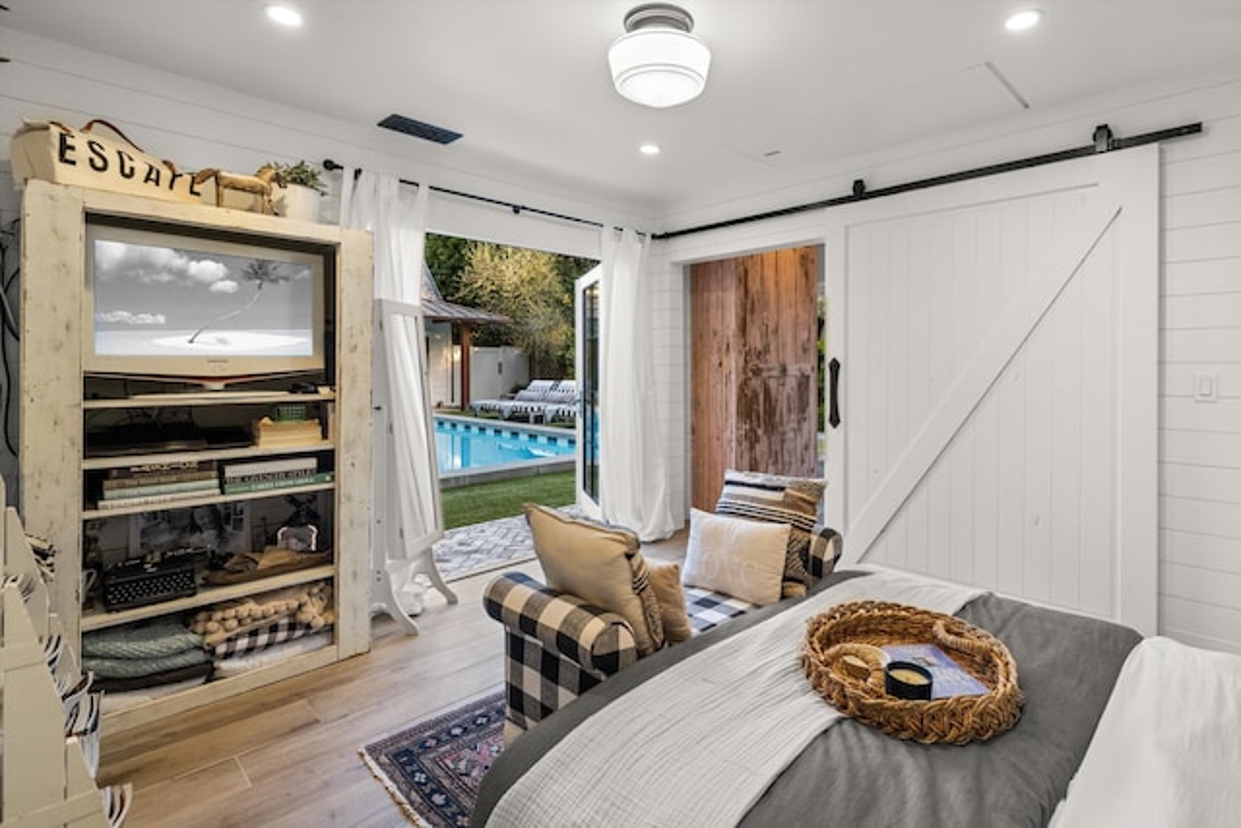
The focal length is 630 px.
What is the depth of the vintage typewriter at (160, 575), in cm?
242.2
